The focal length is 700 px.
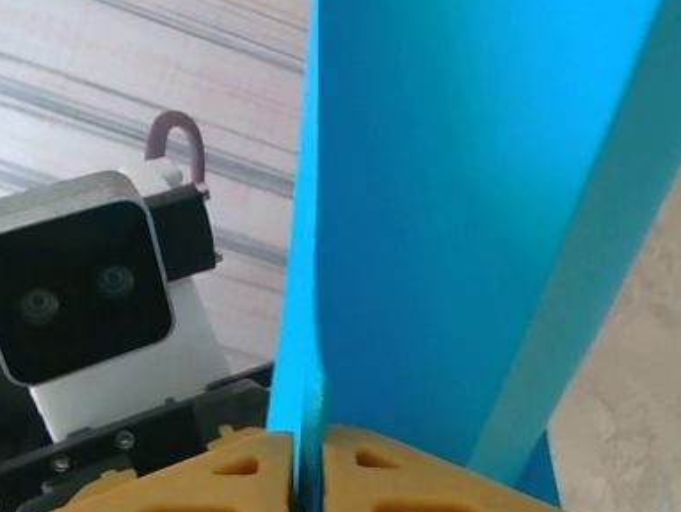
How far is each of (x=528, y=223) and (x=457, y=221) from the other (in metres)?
0.010

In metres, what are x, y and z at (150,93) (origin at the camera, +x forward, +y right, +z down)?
(0.620, -0.173, -0.148)

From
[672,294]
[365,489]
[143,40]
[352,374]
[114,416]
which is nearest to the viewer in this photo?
[365,489]

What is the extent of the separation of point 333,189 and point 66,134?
0.583 meters

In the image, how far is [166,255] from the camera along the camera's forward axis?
0.175 meters

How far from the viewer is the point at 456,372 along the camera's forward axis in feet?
0.341

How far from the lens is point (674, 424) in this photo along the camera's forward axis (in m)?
0.368

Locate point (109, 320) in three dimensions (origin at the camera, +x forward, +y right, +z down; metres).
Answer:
(0.175, -0.058, 0.016)

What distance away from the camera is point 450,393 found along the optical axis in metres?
0.104

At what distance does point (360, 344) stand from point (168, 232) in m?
0.087

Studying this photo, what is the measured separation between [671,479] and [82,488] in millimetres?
302

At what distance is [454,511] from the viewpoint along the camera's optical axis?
2.90 inches

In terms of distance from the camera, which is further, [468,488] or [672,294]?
[672,294]

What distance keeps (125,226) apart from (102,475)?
0.061 metres

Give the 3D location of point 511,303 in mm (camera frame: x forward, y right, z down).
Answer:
(105, 25, 7)

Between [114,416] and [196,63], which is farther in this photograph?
[196,63]

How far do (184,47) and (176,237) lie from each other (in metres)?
0.486

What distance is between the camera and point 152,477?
0.252 feet

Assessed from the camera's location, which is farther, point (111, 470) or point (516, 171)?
point (111, 470)

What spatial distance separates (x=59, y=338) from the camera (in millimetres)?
172

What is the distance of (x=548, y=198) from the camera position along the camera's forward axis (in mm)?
103

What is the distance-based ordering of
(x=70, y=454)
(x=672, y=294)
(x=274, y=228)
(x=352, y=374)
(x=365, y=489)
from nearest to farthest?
(x=365, y=489) → (x=352, y=374) → (x=70, y=454) → (x=672, y=294) → (x=274, y=228)

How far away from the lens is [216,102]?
0.633 meters
